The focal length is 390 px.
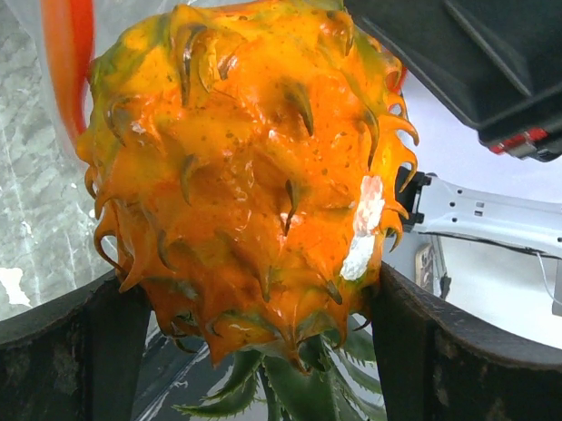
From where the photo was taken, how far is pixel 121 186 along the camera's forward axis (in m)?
0.088

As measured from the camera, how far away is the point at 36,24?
11.77 inches

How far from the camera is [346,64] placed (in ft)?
0.318

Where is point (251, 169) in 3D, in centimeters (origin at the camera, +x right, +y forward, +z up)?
(-0.6, 8.6, 0.9)

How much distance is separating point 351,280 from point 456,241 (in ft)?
3.220

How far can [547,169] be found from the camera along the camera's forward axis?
0.664 meters

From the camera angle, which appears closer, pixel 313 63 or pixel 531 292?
pixel 313 63

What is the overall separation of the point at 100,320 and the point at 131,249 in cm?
1.8

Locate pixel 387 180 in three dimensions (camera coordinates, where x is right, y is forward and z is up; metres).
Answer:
(0.028, 0.104, 0.008)

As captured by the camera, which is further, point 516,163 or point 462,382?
point 516,163

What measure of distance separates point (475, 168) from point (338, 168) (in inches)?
29.38

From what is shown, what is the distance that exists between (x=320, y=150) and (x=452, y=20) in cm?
7.9

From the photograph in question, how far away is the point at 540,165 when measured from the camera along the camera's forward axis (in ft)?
2.189

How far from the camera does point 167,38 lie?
0.086 m

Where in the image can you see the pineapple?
(250, 176)

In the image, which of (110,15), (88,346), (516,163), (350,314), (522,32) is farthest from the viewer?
(516,163)

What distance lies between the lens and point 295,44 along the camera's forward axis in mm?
89

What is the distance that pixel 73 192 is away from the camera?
0.329 metres
